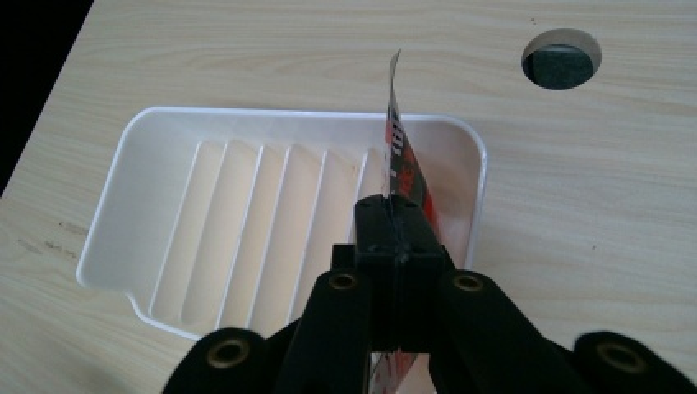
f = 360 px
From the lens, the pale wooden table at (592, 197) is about 0.222 m away.
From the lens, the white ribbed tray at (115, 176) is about 0.237 m away.
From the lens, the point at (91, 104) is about 0.411 m away.
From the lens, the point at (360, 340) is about 0.056 m away.
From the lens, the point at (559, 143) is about 0.236 m away.
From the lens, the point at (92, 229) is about 0.227 m away.
